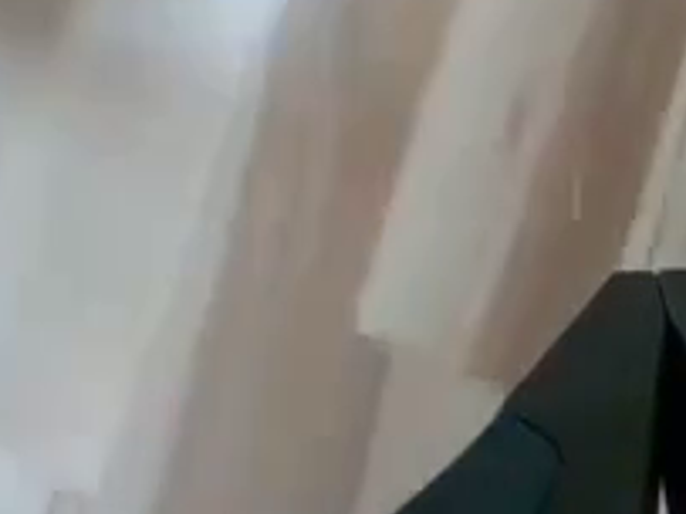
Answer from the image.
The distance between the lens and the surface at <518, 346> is 6.5 inches.
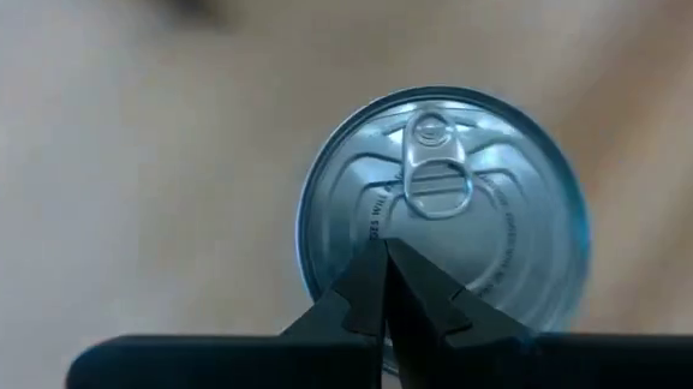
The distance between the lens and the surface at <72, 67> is 5.2 inches.
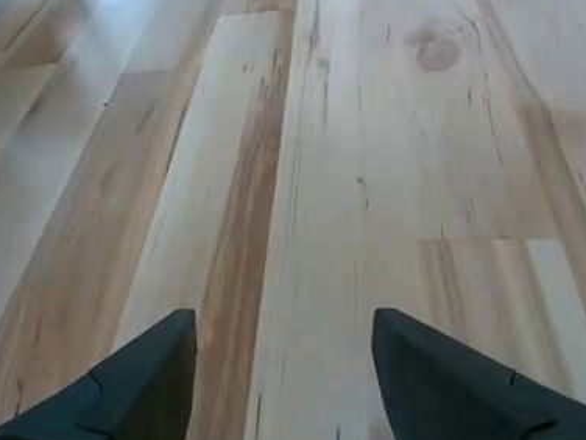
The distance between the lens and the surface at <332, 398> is 5.2 inches.
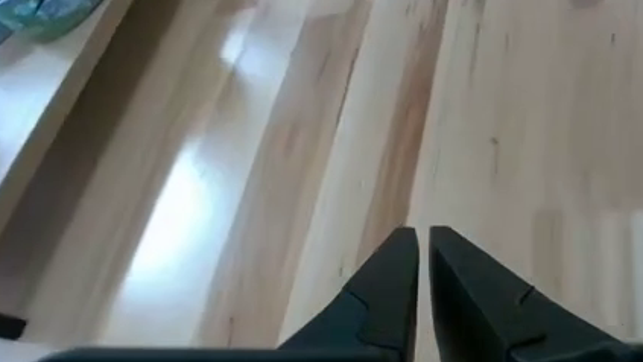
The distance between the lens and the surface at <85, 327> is 9.9 inches.
